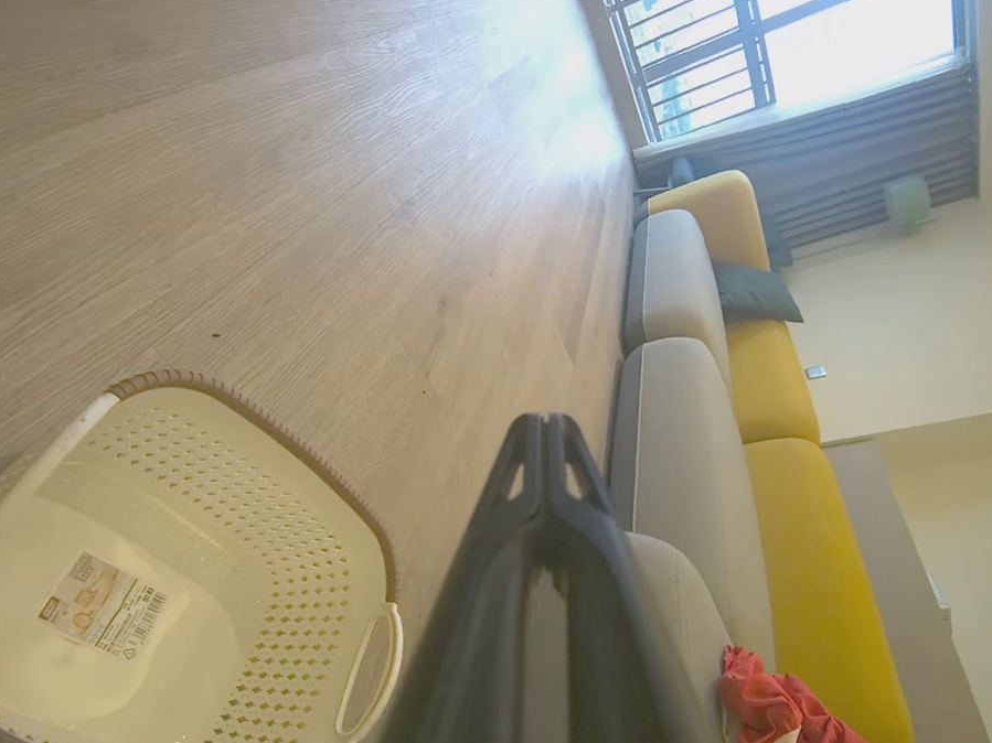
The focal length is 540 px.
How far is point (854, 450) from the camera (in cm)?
247.4
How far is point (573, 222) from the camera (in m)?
1.932
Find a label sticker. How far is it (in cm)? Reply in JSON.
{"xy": [104, 604], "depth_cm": 39.6}
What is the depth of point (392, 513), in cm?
73.2
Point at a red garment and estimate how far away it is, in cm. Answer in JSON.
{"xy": [770, 701], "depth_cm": 62.8}
